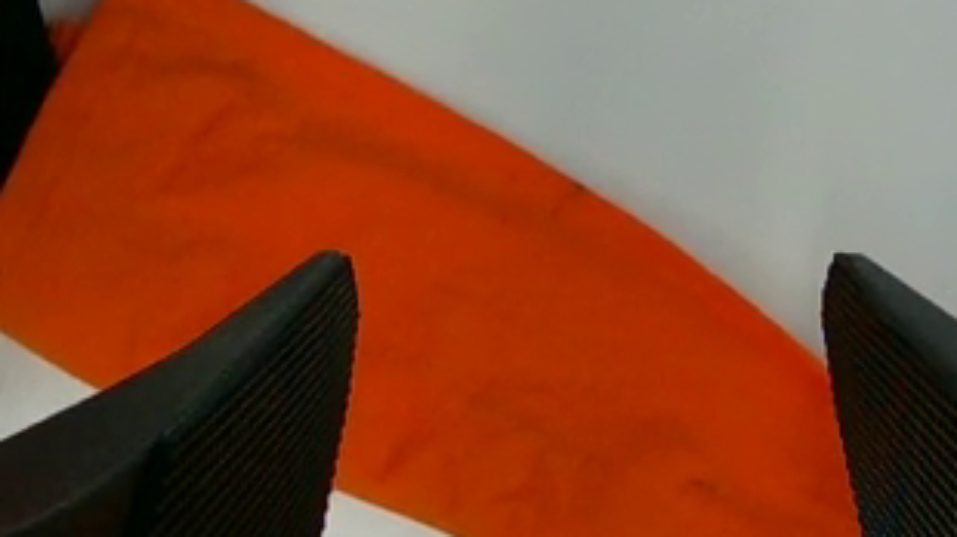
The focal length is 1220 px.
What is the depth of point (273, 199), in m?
0.43
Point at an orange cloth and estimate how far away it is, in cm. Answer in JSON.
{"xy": [572, 402], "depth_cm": 47.3}
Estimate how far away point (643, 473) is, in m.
0.48
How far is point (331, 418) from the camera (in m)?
0.14
